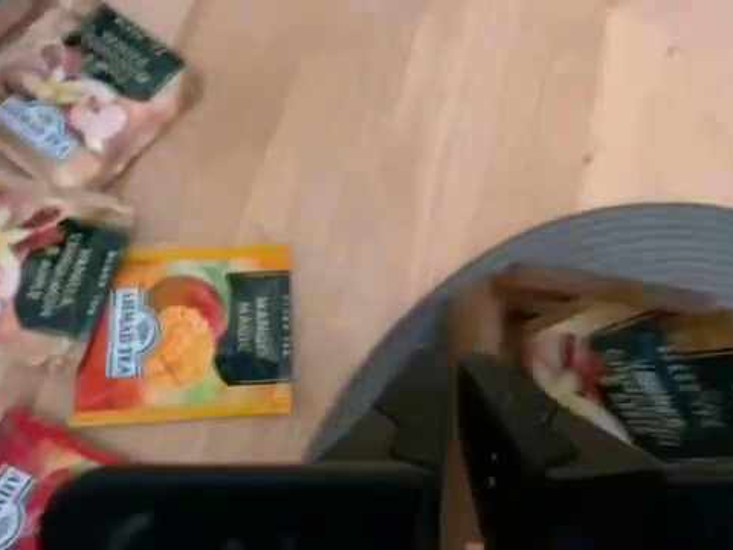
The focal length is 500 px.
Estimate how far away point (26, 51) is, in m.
0.200
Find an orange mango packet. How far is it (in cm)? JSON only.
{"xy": [190, 352], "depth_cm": 18.3}
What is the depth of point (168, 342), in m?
0.182
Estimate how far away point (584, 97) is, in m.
0.242
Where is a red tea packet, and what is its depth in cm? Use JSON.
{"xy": [34, 456], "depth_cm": 16.6}
